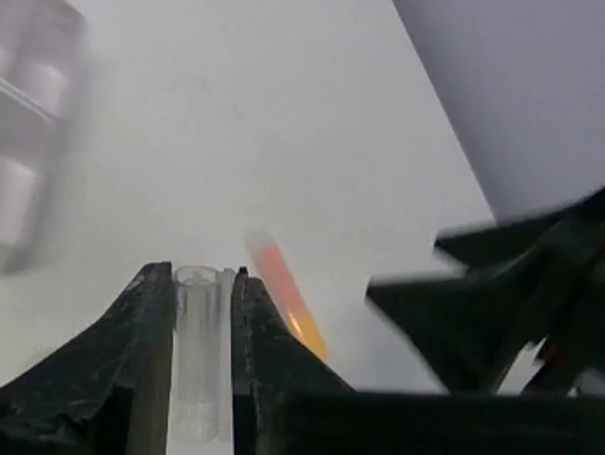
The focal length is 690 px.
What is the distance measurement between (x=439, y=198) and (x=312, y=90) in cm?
17.2

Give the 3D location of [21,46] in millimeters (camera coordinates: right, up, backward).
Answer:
(-188, 122, -441)

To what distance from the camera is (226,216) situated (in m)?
0.570

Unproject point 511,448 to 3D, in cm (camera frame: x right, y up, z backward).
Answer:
(1.0, -1.1, -3.4)

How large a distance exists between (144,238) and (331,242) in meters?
0.176

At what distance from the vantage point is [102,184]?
51.9 cm

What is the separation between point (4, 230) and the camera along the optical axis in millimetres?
436

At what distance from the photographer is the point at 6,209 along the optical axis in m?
0.440

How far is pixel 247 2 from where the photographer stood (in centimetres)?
67.3

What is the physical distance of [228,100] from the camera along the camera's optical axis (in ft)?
2.018

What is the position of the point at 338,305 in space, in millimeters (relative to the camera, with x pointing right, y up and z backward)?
(30, -67, -601)

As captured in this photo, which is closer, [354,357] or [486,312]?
[486,312]

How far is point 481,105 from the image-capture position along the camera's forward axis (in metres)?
0.776

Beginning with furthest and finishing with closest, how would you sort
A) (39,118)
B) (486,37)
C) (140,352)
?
(486,37), (39,118), (140,352)

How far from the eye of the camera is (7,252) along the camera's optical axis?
16.71 inches

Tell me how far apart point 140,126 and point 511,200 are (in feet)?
1.393

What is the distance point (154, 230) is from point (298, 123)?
192 millimetres

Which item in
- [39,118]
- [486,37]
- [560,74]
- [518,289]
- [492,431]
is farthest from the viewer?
[486,37]

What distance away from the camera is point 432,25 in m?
0.800

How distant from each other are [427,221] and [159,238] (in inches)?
11.26

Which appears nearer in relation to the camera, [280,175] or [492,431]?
[492,431]

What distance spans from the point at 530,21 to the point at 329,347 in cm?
39.2

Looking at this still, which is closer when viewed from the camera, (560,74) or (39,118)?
(39,118)
